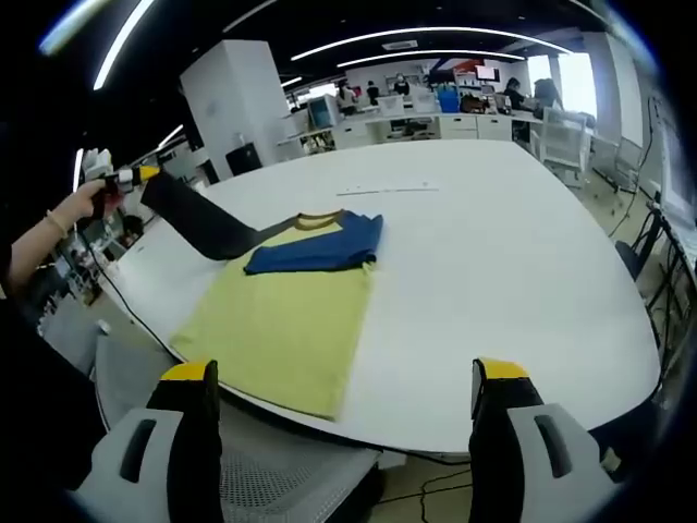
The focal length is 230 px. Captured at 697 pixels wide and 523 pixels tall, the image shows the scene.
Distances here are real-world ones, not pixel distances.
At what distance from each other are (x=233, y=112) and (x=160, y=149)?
410.0 centimetres

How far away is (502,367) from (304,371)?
24.9 cm

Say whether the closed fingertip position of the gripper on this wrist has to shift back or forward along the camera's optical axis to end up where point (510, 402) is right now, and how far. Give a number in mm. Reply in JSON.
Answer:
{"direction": "back", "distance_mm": 75}

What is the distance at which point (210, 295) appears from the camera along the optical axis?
443mm

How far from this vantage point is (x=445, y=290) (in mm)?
310

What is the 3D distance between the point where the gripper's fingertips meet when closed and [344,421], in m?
0.144

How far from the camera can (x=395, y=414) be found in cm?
20.2

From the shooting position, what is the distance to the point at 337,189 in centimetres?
70.8

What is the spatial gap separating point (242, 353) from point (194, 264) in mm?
424

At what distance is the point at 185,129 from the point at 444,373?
4.225 m

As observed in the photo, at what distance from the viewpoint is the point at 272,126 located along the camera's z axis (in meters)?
2.719

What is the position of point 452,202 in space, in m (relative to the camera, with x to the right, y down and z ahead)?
(0.254, -0.141, 0.487)

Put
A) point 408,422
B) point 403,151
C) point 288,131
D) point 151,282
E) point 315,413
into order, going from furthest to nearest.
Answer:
1. point 288,131
2. point 403,151
3. point 151,282
4. point 315,413
5. point 408,422

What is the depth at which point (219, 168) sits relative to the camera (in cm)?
295.8

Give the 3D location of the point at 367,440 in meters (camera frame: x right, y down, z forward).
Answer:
(0.024, 0.185, 0.186)

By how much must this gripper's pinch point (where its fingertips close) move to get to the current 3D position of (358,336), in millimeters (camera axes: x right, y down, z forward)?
(8, 42, 165)

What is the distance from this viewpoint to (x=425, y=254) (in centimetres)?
37.9

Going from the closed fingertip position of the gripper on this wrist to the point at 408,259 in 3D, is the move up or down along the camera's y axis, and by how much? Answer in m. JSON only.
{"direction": "up", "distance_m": 0.060}

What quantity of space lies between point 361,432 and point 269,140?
3.285m

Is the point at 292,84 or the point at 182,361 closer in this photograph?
the point at 182,361

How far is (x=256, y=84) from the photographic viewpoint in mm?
2289

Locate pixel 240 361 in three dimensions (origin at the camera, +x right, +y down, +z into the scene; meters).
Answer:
(-0.157, 0.149, 0.300)

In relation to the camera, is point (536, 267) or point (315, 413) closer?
point (315, 413)

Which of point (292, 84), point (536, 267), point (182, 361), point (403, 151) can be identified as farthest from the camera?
point (292, 84)

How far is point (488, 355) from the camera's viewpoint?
21.6 centimetres

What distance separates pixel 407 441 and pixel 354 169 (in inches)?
33.06

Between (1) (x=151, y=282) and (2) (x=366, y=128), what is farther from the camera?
(2) (x=366, y=128)
